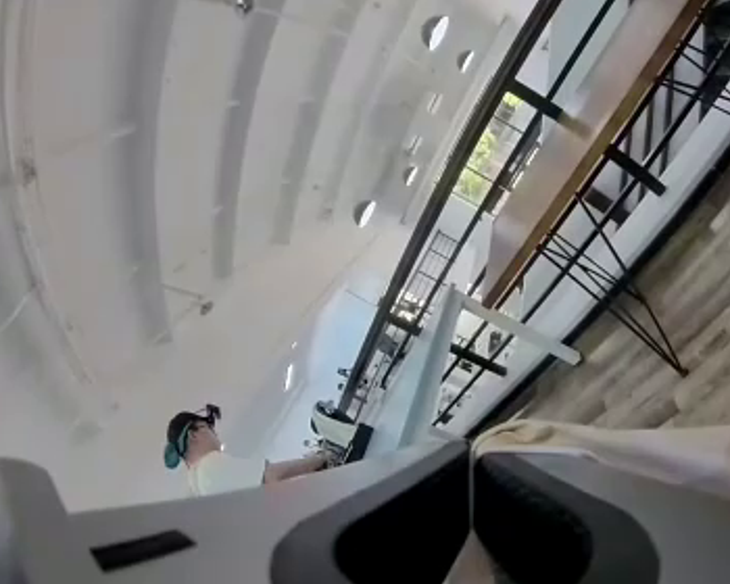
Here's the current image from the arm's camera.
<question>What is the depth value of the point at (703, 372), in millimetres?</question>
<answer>562 mm</answer>
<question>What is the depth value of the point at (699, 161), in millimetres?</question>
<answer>740 mm</answer>
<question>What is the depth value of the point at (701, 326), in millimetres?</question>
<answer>622 mm</answer>
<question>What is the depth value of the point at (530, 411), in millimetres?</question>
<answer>1483 mm</answer>
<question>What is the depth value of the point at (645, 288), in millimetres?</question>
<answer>961 mm</answer>
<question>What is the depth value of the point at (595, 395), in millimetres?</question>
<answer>1049 mm</answer>
